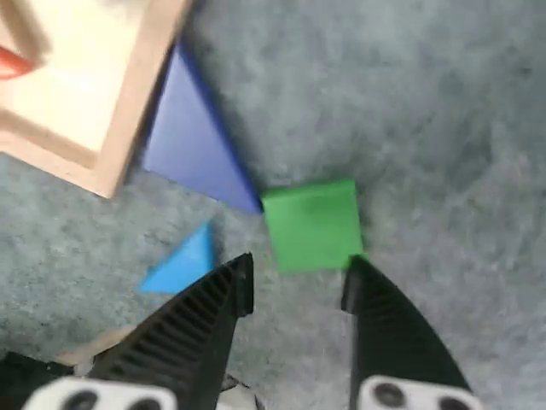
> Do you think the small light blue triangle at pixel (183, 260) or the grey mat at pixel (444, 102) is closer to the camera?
The grey mat.
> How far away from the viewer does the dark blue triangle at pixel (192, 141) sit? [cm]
13.5 centimeters.
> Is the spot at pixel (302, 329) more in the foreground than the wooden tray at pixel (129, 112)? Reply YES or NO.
NO.
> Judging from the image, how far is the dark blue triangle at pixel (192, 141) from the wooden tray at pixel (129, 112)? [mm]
23 millimeters.
